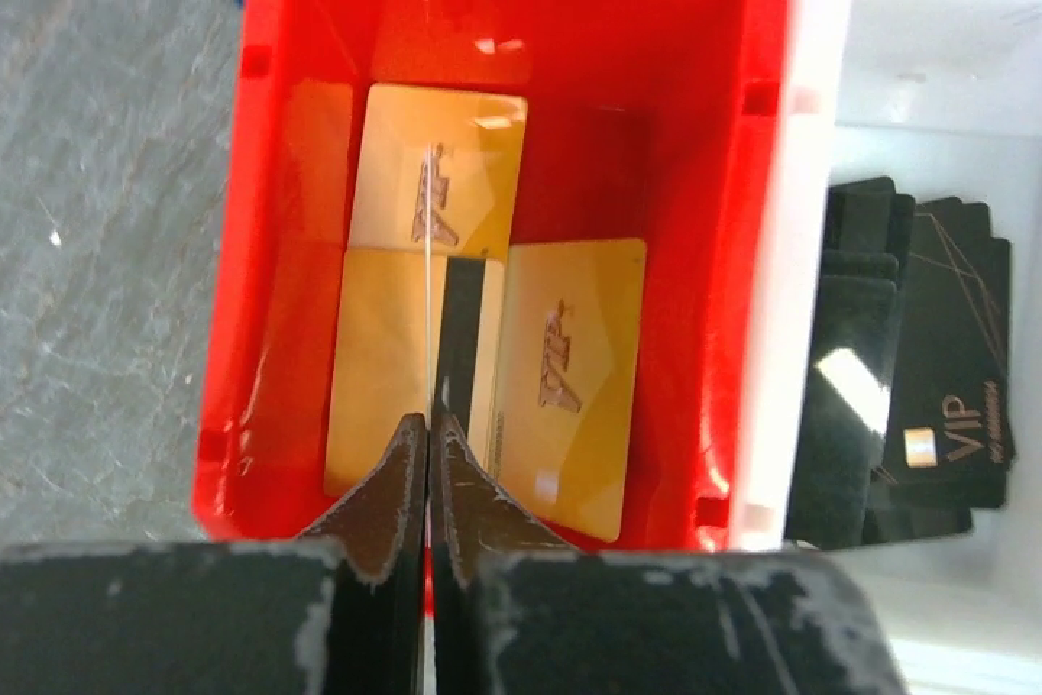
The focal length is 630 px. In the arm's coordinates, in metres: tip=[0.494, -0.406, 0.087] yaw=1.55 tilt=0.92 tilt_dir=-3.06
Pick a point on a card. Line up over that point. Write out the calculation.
Card: pixel (570, 325)
Going straight down, the gripper lands at: (455, 409)
Gap right in the picture ≈ 0.036 m
Gap up in the picture ≈ 0.027 m
Picture right, in the arm's axes = (cos(yaw), sin(yaw)) = (cos(1.55), sin(1.55)) = (0.021, 1.000)
Picture up, in the arm's axes = (-sin(yaw), cos(yaw)) = (-1.000, 0.021)
Move = gap right × picture right + gap up × picture up = 0.036 × (0.021, 1.000) + 0.027 × (-1.000, 0.021) = (-0.026, 0.037) m
Target = tip + move = (0.494, -0.406) + (-0.026, 0.037) = (0.468, -0.369) m
Length of the move = √((-0.026)² + 0.037²) = 0.045 m
Lined up already (within 0.02 m)? 0.045 ≥ 0.02, so no
